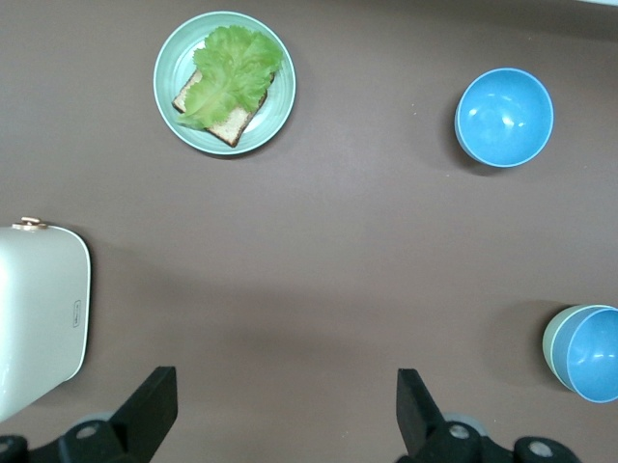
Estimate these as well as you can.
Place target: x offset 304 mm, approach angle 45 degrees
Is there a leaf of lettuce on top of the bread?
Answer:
Yes, a green lettuce leaf is lying on the bread.
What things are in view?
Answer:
Plate, bread, lettuce, bowls, pale appliance, black gripper parts
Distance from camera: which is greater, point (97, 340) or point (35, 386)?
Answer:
point (97, 340)
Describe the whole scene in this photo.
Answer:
A plain grey-brown surface is seen from above, with a plate of bread and lettuce near the top and bowls on the right. A pale, rounded appliance sits at the left edge. Two black gripper parts reach in from the bottom.
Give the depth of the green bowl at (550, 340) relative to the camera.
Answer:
55.5 centimetres
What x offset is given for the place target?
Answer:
The x offset given for the place target is 304 mm.
